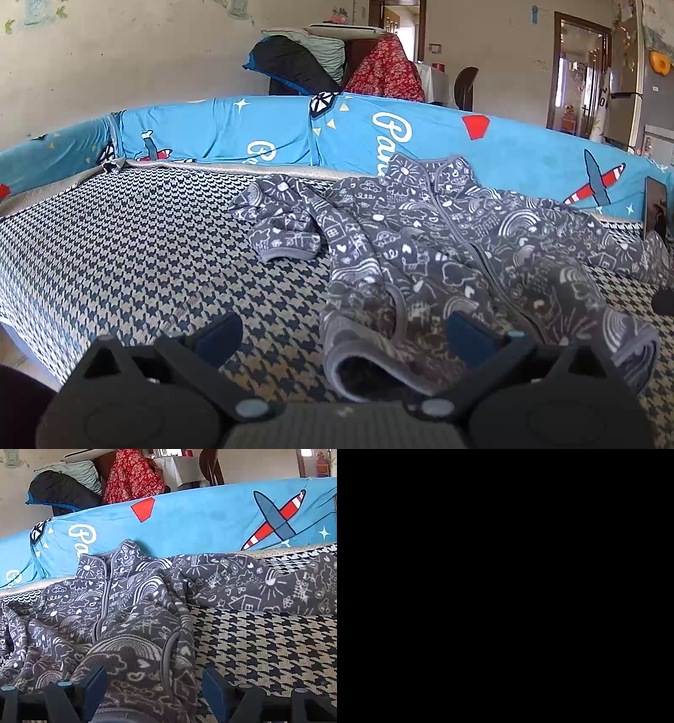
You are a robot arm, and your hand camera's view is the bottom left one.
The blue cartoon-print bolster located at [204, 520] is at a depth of 22.6 in.
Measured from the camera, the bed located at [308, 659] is 9.8 in away.
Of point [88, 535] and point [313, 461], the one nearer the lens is point [88, 535].
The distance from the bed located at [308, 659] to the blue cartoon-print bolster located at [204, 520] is 15.8 in.
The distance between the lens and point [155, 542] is 23.8 in.
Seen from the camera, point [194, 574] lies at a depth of 17.5 in.
